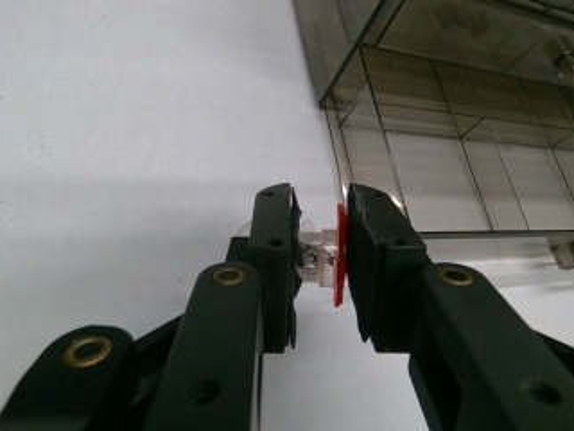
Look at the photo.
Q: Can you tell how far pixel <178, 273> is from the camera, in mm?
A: Estimated at 130 mm.
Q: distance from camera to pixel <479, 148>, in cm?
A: Pixel <479, 148> sits about 21.1 cm away.
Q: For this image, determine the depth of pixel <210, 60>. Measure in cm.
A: 17.8 cm or so.
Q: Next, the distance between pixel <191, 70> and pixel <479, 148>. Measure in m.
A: Roughly 0.156 m.
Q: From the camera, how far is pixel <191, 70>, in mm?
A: Roughly 171 mm from the viewpoint.
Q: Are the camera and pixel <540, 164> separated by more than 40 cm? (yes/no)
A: no
